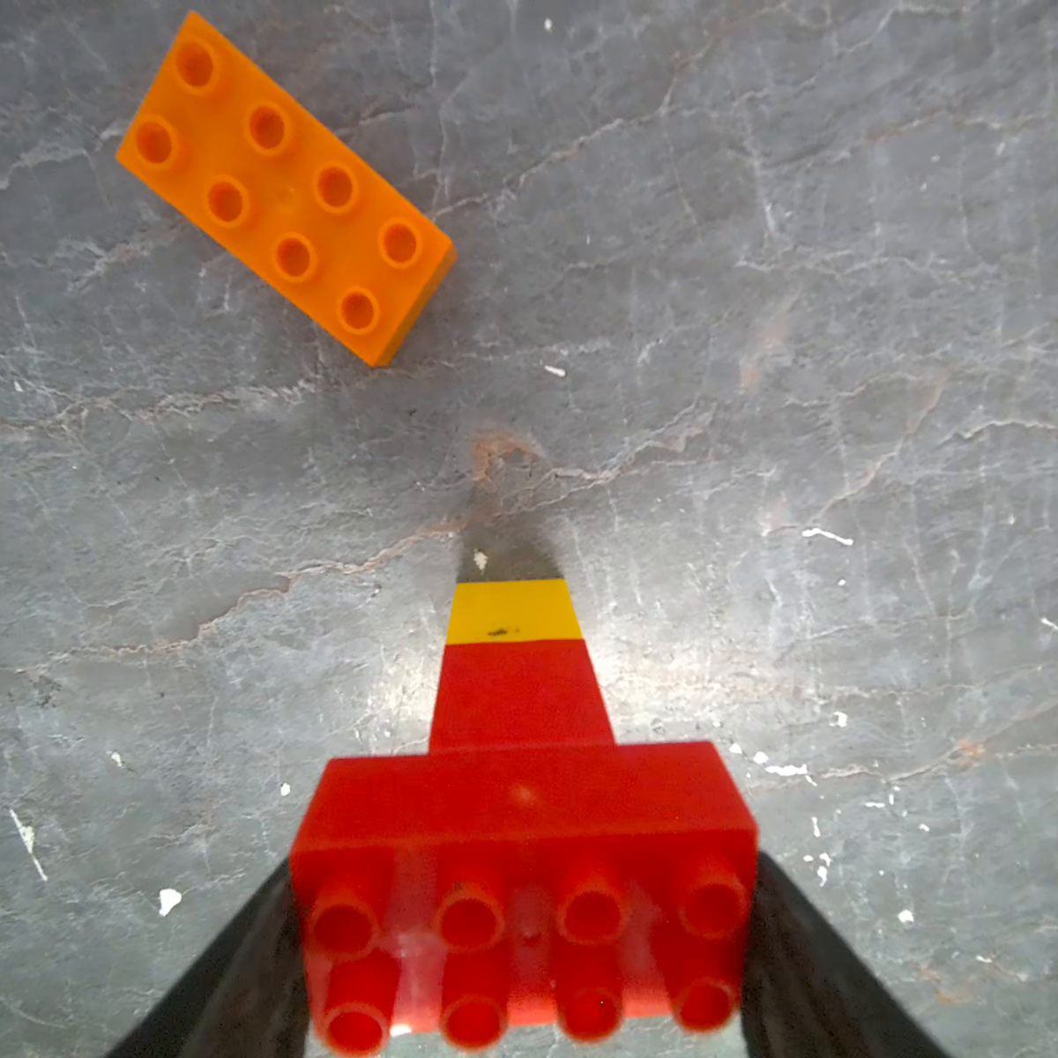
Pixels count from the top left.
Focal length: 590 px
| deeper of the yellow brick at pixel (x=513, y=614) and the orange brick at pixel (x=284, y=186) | the yellow brick |
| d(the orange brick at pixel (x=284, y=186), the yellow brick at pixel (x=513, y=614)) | 103 mm |
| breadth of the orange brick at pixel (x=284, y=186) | 32 mm |
